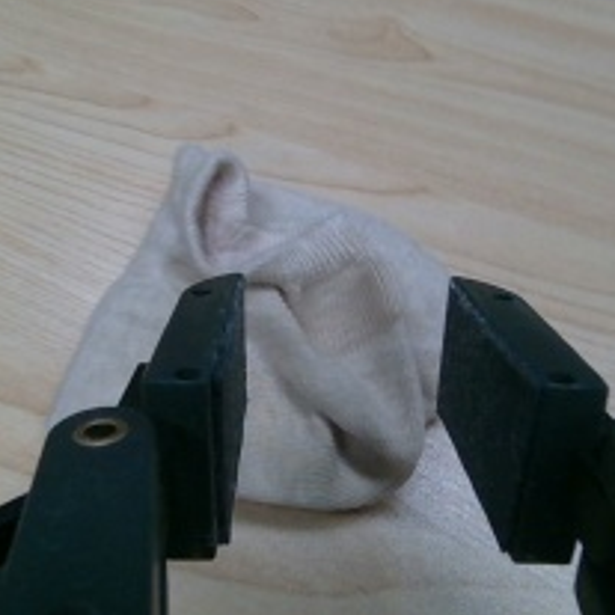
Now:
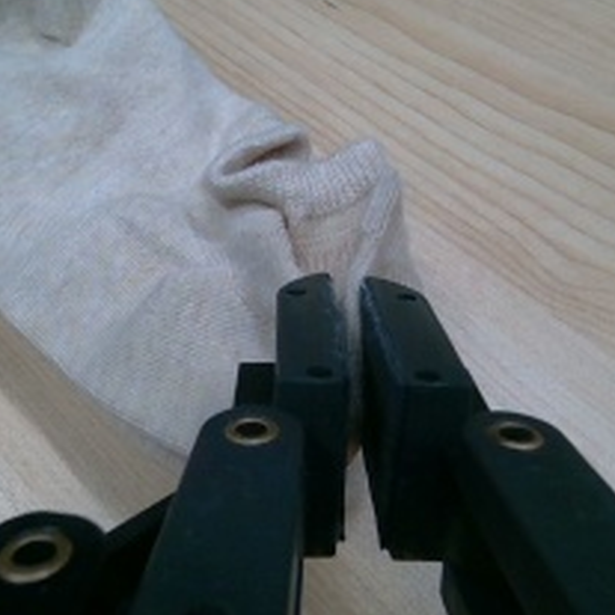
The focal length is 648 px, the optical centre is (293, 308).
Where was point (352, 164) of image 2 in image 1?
moved
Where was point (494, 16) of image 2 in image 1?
out of view
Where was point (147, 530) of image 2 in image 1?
on the gripper
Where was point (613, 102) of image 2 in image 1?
out of view
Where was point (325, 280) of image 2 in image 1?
moved
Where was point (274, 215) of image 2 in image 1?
moved
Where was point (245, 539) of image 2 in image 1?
on the gripper
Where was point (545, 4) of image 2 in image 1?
out of view
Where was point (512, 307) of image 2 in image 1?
out of view
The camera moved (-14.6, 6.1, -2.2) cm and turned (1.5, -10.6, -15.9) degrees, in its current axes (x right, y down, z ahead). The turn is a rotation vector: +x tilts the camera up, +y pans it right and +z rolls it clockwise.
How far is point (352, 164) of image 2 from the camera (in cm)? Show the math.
Match in image 1: it moved, so can't triangulate
Depth by eye ≈ 12.2 cm
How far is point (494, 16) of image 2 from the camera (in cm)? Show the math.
Match in image 1: out of view, so can't triangulate
Depth by eye ≈ 23.1 cm
